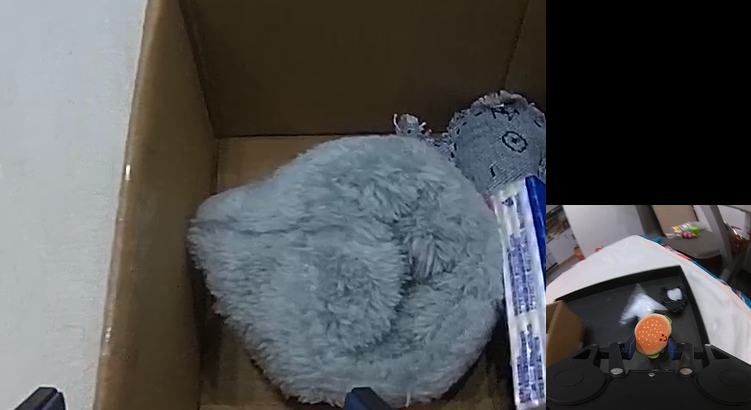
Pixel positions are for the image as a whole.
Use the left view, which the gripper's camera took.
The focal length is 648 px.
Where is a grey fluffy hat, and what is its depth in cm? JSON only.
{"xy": [344, 276], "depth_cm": 16.3}
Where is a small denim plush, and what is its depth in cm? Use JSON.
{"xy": [504, 137], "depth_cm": 21.3}
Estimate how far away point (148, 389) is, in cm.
15.5
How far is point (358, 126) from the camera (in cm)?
24.9
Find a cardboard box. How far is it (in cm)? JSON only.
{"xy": [145, 207], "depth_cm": 15.9}
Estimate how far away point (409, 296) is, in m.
0.171
